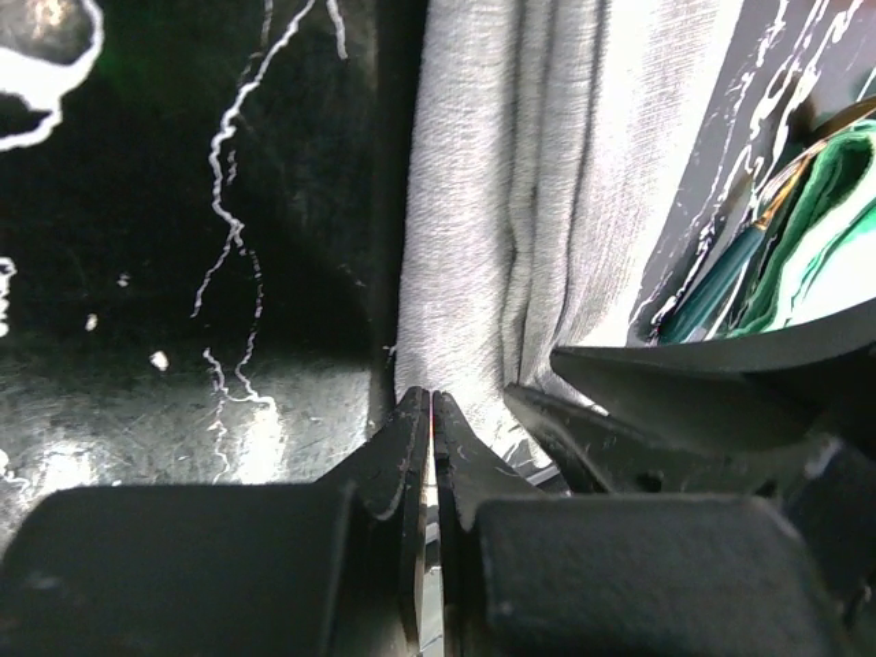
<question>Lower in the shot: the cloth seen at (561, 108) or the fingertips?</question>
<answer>The fingertips are lower in the shot.</answer>
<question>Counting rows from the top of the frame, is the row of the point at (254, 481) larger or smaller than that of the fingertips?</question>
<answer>The row number is larger for the point at (254, 481).</answer>
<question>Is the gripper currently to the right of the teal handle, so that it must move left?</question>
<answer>no</answer>
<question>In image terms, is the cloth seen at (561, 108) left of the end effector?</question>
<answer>no</answer>
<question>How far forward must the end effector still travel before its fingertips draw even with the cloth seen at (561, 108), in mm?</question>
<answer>35 millimetres or so.</answer>
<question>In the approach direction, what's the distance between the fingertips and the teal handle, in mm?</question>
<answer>Close to 126 millimetres.</answer>
